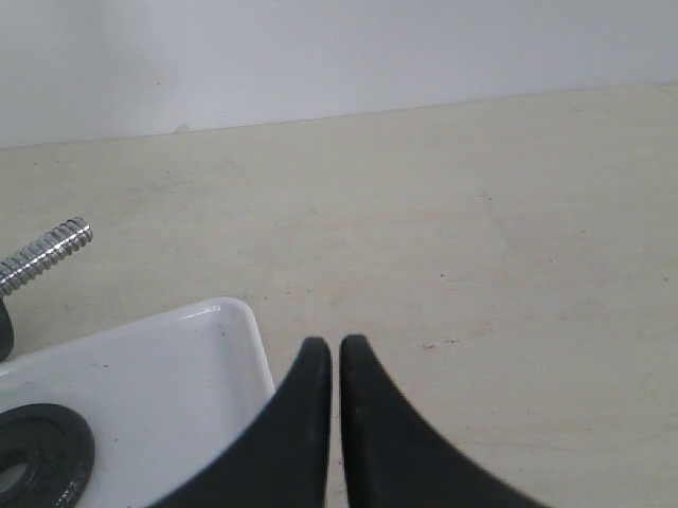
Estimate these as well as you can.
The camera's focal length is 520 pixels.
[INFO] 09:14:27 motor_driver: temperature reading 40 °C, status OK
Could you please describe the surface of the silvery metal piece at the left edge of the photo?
It has evenly spaced ridges running along its length, like a coil or a screw thread.
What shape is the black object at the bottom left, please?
Round, like a ring
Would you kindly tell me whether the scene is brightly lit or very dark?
The scene is brightly lit, with soft and fairly even light.
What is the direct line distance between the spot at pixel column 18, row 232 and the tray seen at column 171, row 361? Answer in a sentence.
The real-world distance between the spot at pixel column 18, row 232 and the tray seen at column 171, row 361 is approximately 27 cm.
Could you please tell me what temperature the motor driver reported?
The motor driver reported a temperature of 40 °C.
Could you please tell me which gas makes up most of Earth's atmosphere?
Nitrogen makes up most of Earth's atmosphere, at about 78 percent.
